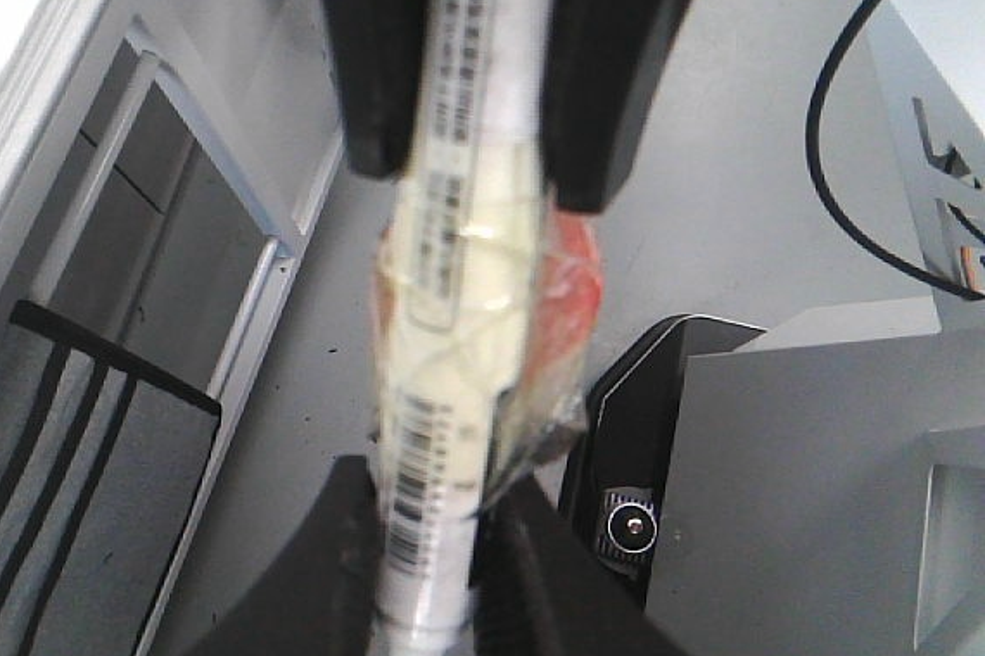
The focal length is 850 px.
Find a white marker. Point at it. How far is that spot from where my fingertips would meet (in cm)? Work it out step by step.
Where the fingertips would meet: pixel (430, 520), depth ≈ 11.6 cm
White marker: pixel (463, 252), depth ≈ 8.6 cm
Ahead = object depth − fingertip depth = 8.6 − 11.6 = -3.0 cm
Right of the fingertips ≈ 0.4 cm
Down from the fingertips ≈ -3.6 cm
Total distance = √(ahead² + right² + down²) = √((-3.0)² + 0.4² + (-3.6)²) = 4.7 cm
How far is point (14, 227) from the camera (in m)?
0.304
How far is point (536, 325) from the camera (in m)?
0.095
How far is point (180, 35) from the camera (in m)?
0.433
